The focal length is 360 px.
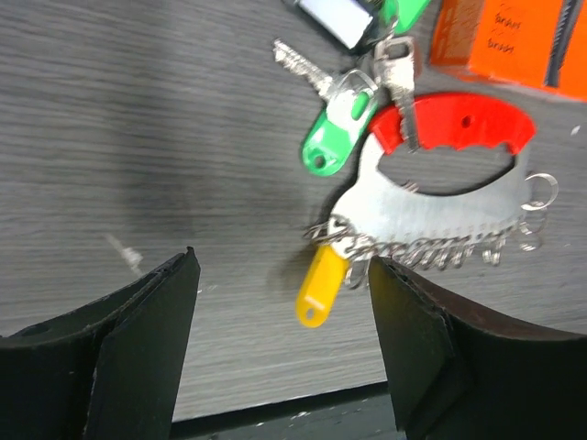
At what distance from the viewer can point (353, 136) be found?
166 mm

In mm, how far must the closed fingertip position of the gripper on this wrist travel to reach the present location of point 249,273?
33

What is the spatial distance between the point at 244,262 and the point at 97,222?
65 millimetres

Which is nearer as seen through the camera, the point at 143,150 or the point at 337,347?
the point at 143,150

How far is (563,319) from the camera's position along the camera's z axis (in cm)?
32.3

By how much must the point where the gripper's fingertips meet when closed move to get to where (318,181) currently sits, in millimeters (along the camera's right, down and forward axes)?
(15, -37, 23)

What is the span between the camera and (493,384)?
6.2cm

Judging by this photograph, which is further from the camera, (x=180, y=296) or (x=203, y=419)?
(x=203, y=419)

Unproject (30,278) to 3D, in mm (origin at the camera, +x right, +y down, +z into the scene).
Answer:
(-102, 22, 138)

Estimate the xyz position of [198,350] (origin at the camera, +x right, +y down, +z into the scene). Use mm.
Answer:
(-48, 65, 181)

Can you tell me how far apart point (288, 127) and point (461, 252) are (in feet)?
0.483

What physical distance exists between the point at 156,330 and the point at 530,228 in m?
0.259

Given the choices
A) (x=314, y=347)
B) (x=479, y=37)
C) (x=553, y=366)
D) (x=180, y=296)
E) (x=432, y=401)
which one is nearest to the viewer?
(x=553, y=366)

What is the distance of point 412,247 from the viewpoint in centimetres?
21.1

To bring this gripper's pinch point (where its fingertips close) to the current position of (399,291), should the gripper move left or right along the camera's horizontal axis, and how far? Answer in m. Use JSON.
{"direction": "right", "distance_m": 0.036}

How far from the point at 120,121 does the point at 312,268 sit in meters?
0.105

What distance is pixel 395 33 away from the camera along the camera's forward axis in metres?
0.157

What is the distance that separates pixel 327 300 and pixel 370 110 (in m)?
0.092

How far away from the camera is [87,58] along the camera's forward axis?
0.394ft

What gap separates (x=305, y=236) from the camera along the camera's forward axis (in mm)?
181

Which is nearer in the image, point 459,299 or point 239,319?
point 459,299

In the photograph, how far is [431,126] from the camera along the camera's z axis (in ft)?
0.593

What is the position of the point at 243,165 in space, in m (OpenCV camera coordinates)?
(-0.022, -0.024, 0.155)

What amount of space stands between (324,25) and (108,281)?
13.8 cm

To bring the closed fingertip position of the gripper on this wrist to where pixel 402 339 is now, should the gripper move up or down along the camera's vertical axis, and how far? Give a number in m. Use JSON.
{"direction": "down", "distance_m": 0.018}

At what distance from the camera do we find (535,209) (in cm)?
24.8

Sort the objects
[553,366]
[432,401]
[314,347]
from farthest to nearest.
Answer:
1. [314,347]
2. [432,401]
3. [553,366]
